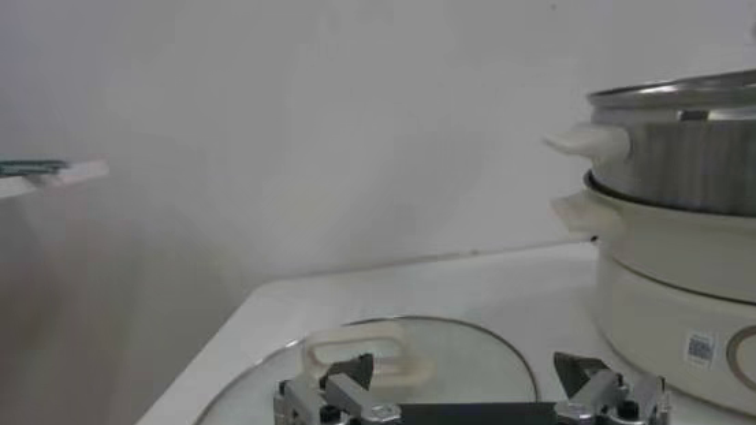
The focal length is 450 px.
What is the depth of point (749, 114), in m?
0.241
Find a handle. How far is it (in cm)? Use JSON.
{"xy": [596, 142], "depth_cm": 31.9}
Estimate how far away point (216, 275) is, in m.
0.678
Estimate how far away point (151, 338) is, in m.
0.709
